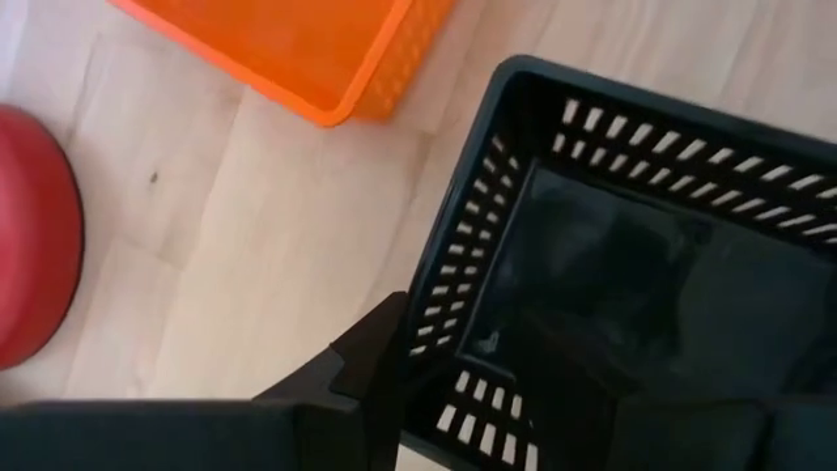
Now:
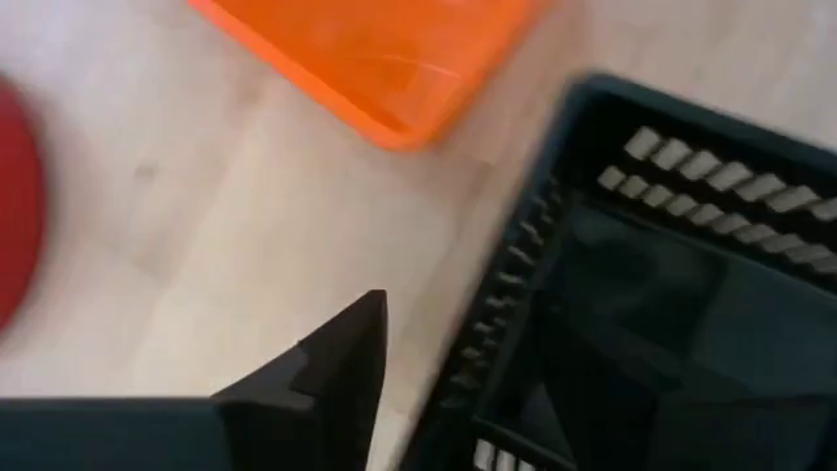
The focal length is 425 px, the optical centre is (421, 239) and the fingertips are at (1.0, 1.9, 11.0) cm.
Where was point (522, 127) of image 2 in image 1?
[455, 97]
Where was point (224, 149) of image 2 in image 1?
[214, 150]
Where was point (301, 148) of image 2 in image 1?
[277, 142]
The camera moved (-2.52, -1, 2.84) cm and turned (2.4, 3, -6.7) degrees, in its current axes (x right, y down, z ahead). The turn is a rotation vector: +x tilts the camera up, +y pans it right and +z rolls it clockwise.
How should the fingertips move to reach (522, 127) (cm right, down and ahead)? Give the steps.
Match in image 1: (455, 97)
Lens distortion: small
With the camera's turn undone = (455, 97) rotated by (-2.4, -3, 6.7) degrees = (447, 121)
Shift in x = 447 - 522 = -75 px
Pixels from centre = 447 - 421 = 26 px
Depth = (focal length * move right - pixels from centre * move ahead) / shift = (425 * (-2.52) - 26 * 2.84) / (-75) = (-1071 - 73.84) / (-75) = -1144.84 / (-75) = 15.3 cm
Right of the camera = (x - centre x) * depth / focal length = (522 - 421) * 15.3 / 425 = 3.6 cm
Down from the camera = (y - centre y) * depth / focal length = (127 - 239) * 15.3 / 425 = -4.0 cm
From the fingertips = (right, down, depth) - fingertips = (3.6, -4.0, 15.3) - (1.0, 1.9, 11.0) = (2.6, -5.9, 4.3) cm
Between the fingers? no
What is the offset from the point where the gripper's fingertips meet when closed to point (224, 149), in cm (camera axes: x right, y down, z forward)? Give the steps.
Match in image 1: (214, 150)
Lens distortion: small
With the camera's turn undone = (214, 150) rotated by (-2.4, -3, 6.7) degrees = (199, 141)
Shift in x = 199 - 224 = -25 px
Pixels from centre = 199 - 421 = -222 px
Depth = (focal length * move right - pixels from centre * move ahead) / shift = (425 * (-2.52) - (-222) * 2.84) / (-25) = (-1071 - (-630.48)) / (-25) = -440.52 / (-25) = 17.6 cm
Right of the camera = (x - centre x) * depth / focal length = (224 - 421) * 17.6 / 425 = -8.2 cm
Down from the camera = (y - centre y) * depth / focal length = (149 - 239) * 17.6 / 425 = -3.7 cm
From the fingertips = (right, down, depth) - fingertips = (-8.2, -3.7, 17.6) - (1.0, 1.9, 11.0) = (-9.2, -5.6, 6.6) cm
Between the fingers? no
